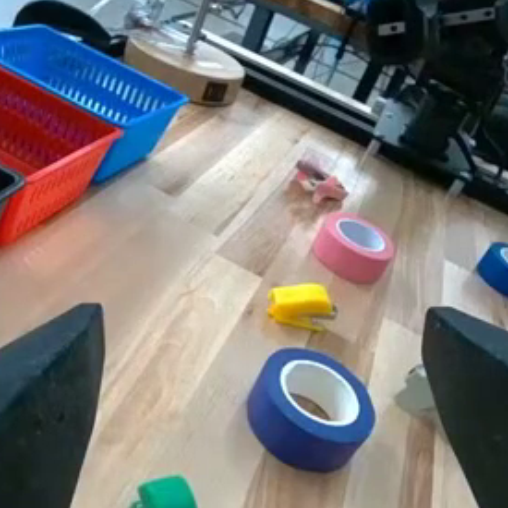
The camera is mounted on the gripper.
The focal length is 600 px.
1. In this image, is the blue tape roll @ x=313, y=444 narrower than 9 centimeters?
Yes.
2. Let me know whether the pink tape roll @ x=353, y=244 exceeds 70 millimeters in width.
No.
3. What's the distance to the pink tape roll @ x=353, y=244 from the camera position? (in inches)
18.0 inches.
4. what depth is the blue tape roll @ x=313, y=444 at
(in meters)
0.285 meters.
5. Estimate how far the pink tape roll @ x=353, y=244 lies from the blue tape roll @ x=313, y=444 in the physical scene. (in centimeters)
20.4 centimeters.
